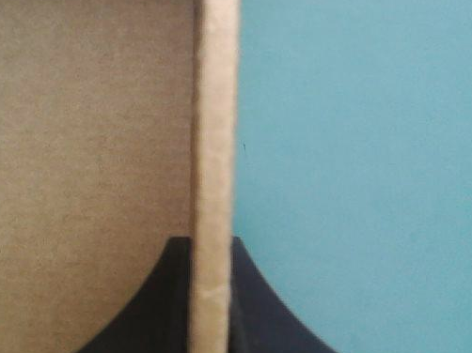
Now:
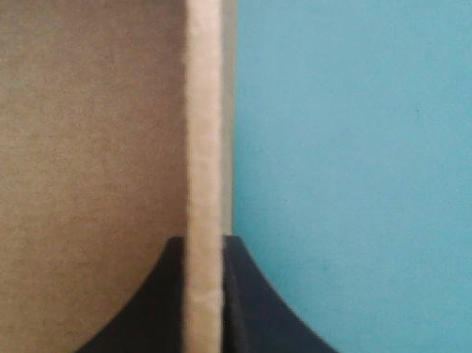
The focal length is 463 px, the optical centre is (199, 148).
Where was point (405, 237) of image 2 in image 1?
hidden
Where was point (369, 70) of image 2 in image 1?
hidden
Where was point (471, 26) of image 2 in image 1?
[280, 97]
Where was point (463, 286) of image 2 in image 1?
hidden
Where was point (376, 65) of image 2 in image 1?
hidden
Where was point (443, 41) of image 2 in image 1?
[261, 106]
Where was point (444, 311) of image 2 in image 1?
hidden
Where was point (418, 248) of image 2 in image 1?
hidden
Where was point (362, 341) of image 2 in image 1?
hidden
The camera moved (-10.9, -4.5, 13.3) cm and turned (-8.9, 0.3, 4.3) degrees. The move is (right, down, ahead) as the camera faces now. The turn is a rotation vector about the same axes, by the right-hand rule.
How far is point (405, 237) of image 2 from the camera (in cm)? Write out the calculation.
Same point in image 1: hidden, so can't triangulate
Depth: about 29.0 cm
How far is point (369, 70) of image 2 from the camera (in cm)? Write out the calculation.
Same point in image 1: hidden, so can't triangulate
Depth: about 31.1 cm
